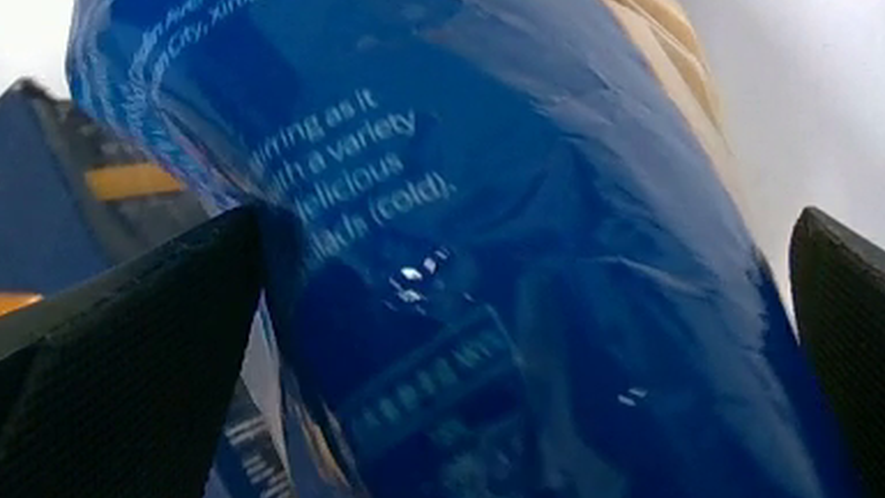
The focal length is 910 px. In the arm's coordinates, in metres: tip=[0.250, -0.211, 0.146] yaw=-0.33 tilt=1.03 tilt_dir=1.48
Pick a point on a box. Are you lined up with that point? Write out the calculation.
Box: pixel (33, 204)
Spot straight below the gripper: (704, 225)
Gap right in the picture ≈ -0.189 m
Gap up in the picture ≈ 0.005 m
Picture right, in the arm's axes = (cos(yaw), sin(yaw)) = (cos(-0.33), sin(-0.33)) = (0.946, -0.324)
Picture up, in the arm's axes = (-sin(yaw), cos(yaw)) = (0.324, 0.946)
Move = gap right * picture right + gap up * picture up = -0.189 * (0.946, -0.324) + 0.005 * (0.324, 0.946) = (-0.177, 0.066) m
Target = tip + move = (0.250, -0.211) + (-0.177, 0.066) = (0.073, -0.145) m
Length of the move = sqrt((-0.177)^2 + 0.066^2) = 0.189 m
Lined up (within 0.02 m)? 0.189 >= 0.02, so no
